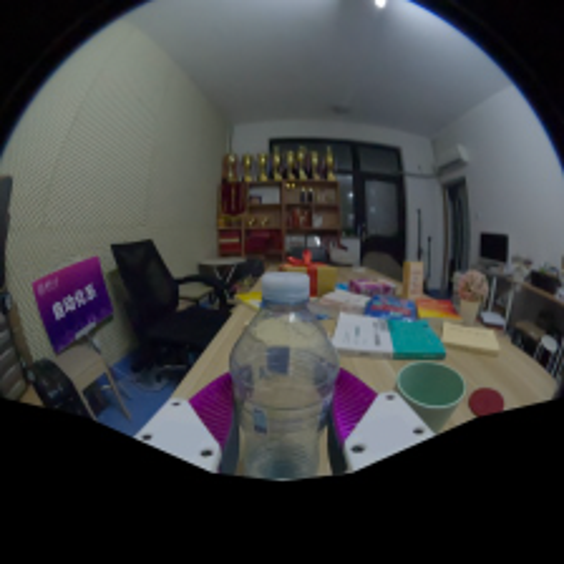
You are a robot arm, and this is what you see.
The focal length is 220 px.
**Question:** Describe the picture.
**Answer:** A fisheye view shows a gripper around a clear plastic bottle at a wooden table with books and a cup, in a room with chairs and a shelf topped with trophies.

**Question:** Find the depth of the surface at (419, 217). Answer in a sentence.
**Answer:** The surface at (419, 217) sits 3.37 metres from the camera.

**Question:** how about the black office chair at (157, 290), is it farther than 0.6 metres from the camera
Yes or no?
**Answer:** yes

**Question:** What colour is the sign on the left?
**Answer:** The sign is mostly purple with white writing.

**Question:** What's the camera-distance offset of the surface at (200, 227) beyond the surface at (162, 132)? Answer in a sentence.
**Answer:** Measured from the camera, the surface at (200, 227) sits behind the surface at (162, 132) by 1.22 metres.

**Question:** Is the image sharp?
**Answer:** No, it is rather soft and low in resolution, with fine details blurred.

**Question:** How far is the surface at (366, 117) from where the picture was taken? Answer in a sentence.
**Answer:** Looking through the camera, the surface at (366, 117) is about 2.78 metres away.

